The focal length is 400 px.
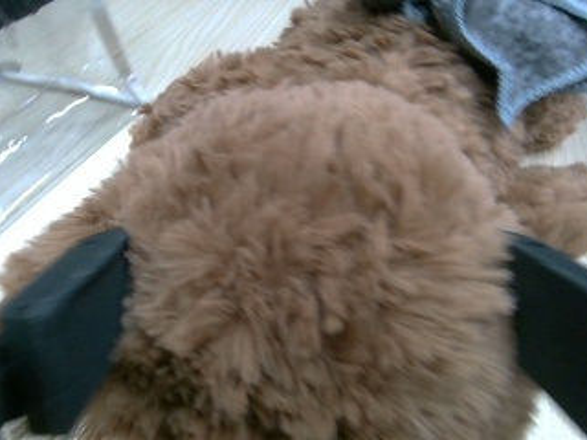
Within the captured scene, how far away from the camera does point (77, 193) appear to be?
0.254 m

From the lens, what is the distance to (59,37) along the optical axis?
28.4 centimetres

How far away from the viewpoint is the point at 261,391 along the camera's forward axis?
70 mm

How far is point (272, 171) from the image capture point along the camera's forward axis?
82mm

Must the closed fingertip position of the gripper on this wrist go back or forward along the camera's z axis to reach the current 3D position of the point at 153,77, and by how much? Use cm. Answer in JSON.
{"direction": "forward", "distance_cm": 23.7}

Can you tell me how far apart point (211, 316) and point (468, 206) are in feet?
0.183

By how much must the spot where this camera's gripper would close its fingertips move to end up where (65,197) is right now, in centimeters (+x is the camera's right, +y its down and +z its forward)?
(-15.3, -2.3, 13.8)

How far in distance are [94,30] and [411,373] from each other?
0.954 feet

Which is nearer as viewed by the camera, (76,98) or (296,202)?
(296,202)

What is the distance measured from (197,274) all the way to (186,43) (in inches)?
14.99

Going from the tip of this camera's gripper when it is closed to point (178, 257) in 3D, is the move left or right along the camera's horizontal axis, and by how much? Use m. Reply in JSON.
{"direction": "left", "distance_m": 0.025}

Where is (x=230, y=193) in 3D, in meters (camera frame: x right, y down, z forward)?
(-0.013, -0.005, 0.081)

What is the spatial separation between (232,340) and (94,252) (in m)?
0.031

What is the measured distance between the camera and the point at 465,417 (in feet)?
0.235

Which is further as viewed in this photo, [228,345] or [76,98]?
[76,98]

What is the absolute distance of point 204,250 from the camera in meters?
0.077

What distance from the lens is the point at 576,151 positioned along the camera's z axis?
10.64 inches

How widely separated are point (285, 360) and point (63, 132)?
30.3 cm

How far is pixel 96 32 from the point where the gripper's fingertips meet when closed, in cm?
24.4

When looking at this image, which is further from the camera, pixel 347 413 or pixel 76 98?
pixel 76 98

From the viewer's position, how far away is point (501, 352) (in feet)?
0.259

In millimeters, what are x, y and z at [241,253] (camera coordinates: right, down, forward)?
(-10, 7, 76)

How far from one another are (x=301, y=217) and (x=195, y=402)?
1.56 inches

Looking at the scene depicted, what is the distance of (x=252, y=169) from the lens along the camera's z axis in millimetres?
82

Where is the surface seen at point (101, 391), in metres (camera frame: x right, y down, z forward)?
(-0.037, 0.033, 0.074)
